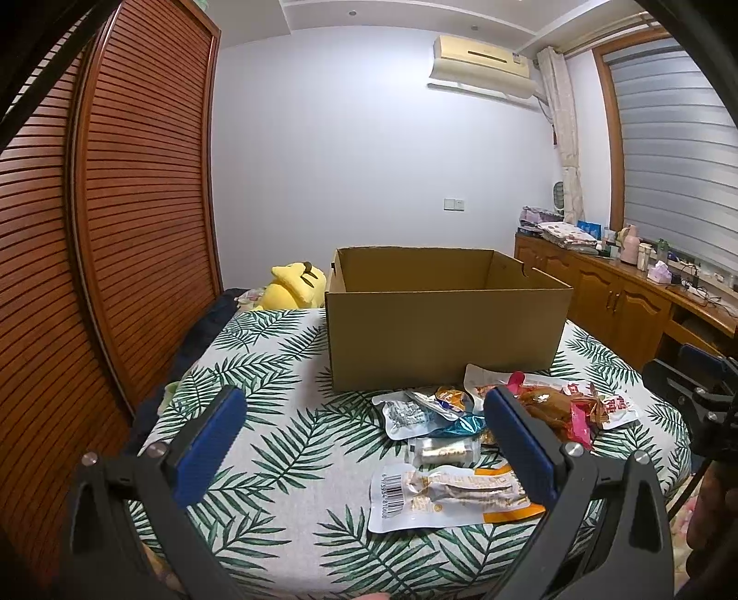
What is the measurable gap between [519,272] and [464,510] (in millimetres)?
373

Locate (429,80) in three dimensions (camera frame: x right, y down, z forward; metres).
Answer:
(0.485, -1.757, 1.642)

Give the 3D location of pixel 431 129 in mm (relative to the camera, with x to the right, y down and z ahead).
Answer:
(487, -1340, 1808)

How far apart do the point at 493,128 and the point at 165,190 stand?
7.515 ft

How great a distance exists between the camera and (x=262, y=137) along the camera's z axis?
1.746 meters

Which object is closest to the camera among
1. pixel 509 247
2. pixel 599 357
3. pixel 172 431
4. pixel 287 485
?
pixel 287 485

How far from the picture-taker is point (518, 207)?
2061mm

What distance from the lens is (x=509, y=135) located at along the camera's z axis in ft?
5.973

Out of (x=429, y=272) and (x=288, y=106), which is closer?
(x=429, y=272)

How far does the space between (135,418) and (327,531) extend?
2.362 feet

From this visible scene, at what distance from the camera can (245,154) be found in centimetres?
178.1

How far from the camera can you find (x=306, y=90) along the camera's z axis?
5.343 feet

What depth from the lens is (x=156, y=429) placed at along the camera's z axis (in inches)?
8.92

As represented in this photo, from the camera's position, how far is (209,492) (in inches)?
6.88

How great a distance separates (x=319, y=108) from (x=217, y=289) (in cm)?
151.8

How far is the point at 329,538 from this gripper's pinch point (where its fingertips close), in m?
0.137

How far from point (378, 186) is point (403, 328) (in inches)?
75.01

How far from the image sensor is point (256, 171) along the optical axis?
1.841m

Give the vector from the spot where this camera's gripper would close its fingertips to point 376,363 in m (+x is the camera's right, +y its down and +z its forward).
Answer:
(0.011, 0.027, 0.176)

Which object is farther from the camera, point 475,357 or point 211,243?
point 211,243

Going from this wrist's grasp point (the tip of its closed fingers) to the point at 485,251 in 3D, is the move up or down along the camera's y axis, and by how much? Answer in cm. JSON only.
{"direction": "up", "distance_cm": 14.1}

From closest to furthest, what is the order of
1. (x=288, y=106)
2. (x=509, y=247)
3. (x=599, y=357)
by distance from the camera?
(x=599, y=357) < (x=288, y=106) < (x=509, y=247)

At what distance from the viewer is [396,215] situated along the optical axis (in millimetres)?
2055

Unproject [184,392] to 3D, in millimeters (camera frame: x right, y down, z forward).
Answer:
(-231, 108, 294)

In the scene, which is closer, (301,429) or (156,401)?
(301,429)

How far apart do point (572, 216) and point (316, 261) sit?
2028mm

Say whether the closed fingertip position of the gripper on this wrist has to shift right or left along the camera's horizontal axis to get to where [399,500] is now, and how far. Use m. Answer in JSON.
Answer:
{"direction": "right", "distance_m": 0.025}
